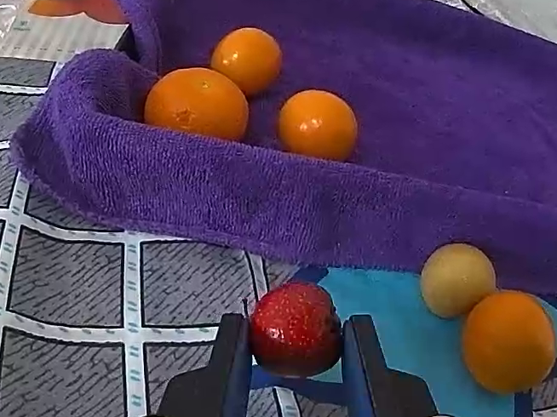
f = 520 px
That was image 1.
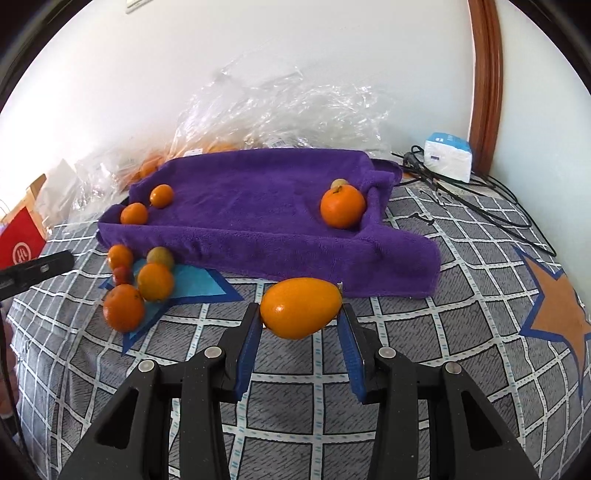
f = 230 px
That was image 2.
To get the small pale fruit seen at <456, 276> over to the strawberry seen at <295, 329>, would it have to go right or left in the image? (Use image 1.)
left
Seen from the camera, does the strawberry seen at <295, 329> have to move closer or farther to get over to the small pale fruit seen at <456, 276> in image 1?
farther
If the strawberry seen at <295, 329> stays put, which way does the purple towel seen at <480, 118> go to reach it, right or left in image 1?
left
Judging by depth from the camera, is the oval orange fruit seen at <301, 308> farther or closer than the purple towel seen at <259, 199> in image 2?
closer
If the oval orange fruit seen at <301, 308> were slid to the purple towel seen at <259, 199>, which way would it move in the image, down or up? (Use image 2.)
up
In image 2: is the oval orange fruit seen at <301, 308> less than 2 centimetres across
no
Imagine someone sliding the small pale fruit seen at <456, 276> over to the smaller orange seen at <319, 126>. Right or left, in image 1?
left
